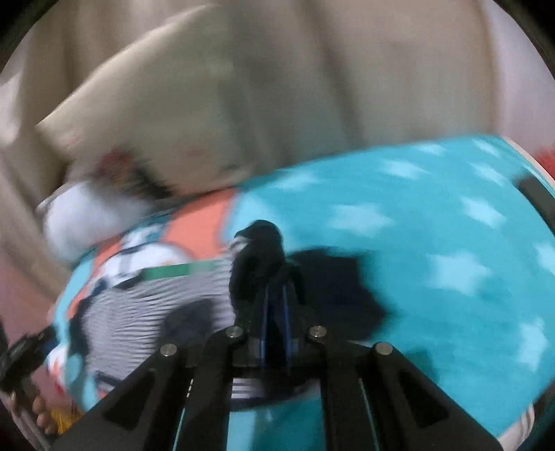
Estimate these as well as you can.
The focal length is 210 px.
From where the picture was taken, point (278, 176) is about 31.7cm away.
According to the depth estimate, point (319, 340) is 7.3cm from the camera.
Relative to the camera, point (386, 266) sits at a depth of 16.7cm.
